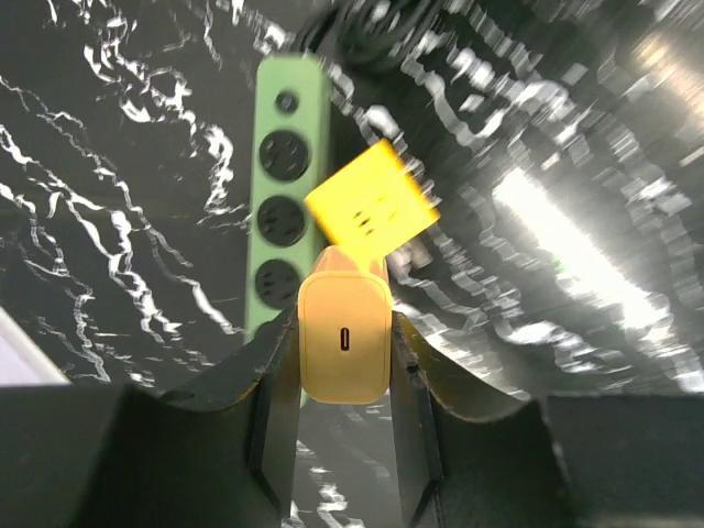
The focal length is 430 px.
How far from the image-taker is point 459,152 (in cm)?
30.3

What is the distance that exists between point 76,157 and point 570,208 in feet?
1.263

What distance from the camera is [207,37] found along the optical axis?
1.054ft

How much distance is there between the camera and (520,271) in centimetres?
30.6

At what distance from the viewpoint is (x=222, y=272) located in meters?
0.340

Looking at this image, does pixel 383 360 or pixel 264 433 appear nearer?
pixel 264 433

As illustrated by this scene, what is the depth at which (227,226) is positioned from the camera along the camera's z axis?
1.100 ft

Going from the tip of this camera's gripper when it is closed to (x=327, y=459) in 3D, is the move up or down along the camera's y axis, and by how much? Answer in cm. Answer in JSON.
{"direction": "down", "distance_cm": 13.5}

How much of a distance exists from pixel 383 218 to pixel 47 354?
328 mm

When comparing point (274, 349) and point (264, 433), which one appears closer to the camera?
point (264, 433)

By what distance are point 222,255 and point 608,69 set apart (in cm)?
30.5

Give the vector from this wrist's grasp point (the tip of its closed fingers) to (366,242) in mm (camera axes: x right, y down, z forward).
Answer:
(10, -35, 111)

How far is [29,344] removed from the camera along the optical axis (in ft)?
1.235

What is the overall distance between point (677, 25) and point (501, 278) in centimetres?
19.6

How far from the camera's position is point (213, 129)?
32.8 centimetres

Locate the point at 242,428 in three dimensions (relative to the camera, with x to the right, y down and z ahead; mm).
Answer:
(-17, 25, 65)

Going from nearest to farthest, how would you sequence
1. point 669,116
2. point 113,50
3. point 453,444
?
point 453,444 → point 669,116 → point 113,50

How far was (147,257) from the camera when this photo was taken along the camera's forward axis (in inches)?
13.74

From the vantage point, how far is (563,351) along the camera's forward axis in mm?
308

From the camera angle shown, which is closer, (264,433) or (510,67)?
(264,433)

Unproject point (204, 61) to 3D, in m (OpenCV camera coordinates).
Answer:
(-0.114, -0.158, 0.324)

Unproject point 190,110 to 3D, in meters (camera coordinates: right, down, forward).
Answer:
(-0.126, -0.122, 0.329)

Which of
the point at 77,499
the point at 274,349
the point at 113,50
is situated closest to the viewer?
the point at 77,499

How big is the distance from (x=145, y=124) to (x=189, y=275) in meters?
0.124

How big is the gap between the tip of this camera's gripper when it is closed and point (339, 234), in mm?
121

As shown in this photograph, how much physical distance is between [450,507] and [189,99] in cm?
34.0

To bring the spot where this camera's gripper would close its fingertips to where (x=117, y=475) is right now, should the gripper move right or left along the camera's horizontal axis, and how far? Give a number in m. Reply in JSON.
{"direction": "left", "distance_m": 0.018}
